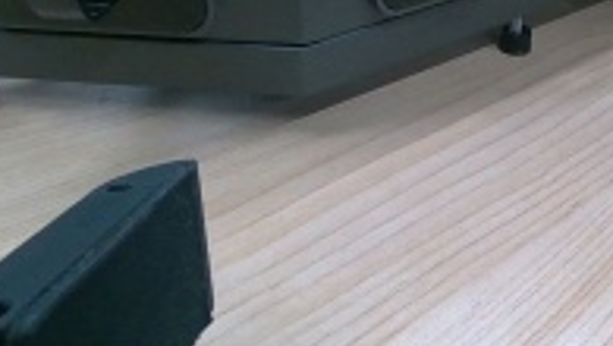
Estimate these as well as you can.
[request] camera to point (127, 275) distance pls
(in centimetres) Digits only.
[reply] 8.0
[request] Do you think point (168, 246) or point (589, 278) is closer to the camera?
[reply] point (168, 246)
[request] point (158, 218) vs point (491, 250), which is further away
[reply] point (491, 250)
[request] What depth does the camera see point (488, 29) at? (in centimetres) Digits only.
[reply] 31.0
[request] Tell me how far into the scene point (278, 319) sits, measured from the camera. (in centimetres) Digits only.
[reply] 19.9
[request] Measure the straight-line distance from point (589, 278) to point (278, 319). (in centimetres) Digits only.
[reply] 9.6
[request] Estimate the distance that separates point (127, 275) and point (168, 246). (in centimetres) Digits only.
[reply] 0.9
